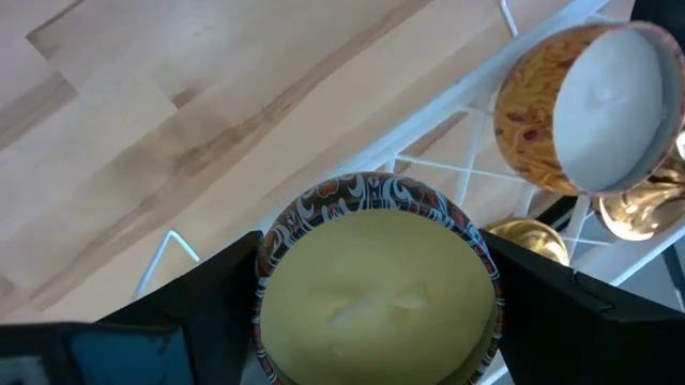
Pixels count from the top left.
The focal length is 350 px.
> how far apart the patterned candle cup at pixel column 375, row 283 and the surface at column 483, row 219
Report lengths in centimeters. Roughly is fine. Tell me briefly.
29 cm or so.
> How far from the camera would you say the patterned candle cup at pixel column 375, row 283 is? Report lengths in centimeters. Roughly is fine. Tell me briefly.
The patterned candle cup at pixel column 375, row 283 sits about 9 cm away.
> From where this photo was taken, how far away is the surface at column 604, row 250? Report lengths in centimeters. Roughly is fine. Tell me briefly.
About 18 cm from the camera.
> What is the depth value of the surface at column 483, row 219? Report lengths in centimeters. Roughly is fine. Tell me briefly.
It's 34 cm away.
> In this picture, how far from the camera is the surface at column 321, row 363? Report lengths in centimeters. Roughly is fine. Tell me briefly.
I'd estimate 9 cm.
